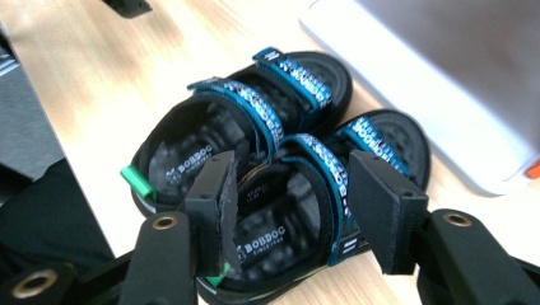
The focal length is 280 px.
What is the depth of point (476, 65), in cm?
24.0
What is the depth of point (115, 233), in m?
0.224
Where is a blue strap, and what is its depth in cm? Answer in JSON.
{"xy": [238, 93], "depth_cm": 15.9}
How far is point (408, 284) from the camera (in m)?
0.198
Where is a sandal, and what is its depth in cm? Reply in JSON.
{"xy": [282, 98], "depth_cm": 19.2}
